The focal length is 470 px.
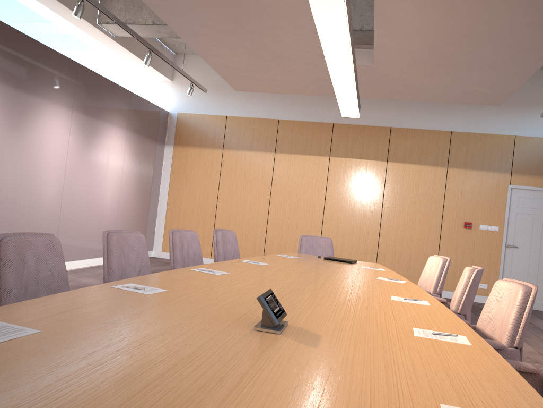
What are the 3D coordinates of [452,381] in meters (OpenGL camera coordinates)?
(0.57, -0.56, -1.48)

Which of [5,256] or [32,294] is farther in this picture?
[32,294]

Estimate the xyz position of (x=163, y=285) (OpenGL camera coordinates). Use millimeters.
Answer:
(-592, -444, -2565)

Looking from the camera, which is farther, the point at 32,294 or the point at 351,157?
the point at 351,157

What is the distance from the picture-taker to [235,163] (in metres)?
9.49

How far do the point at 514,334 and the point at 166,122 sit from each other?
831 cm

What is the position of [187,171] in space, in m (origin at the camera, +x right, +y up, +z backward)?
(-1.72, 0.67, -9.70)

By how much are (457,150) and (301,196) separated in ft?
9.85

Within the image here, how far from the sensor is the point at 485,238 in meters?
8.46

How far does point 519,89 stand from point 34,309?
8.89 metres

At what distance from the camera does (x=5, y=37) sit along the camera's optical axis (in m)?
5.47

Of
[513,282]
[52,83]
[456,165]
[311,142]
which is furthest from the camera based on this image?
[311,142]

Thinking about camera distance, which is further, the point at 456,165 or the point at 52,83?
the point at 456,165

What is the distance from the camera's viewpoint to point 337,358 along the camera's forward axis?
1582 mm

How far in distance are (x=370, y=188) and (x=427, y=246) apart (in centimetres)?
148

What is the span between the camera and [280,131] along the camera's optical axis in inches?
367

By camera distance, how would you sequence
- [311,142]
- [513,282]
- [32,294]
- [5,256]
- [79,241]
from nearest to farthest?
[5,256], [32,294], [513,282], [79,241], [311,142]

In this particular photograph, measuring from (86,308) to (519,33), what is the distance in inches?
172

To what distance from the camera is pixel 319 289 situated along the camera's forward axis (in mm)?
3048

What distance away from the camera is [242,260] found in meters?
4.25

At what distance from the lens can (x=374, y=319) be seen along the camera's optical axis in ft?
7.51

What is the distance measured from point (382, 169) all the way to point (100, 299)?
7.47m

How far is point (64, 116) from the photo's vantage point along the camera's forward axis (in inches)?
261
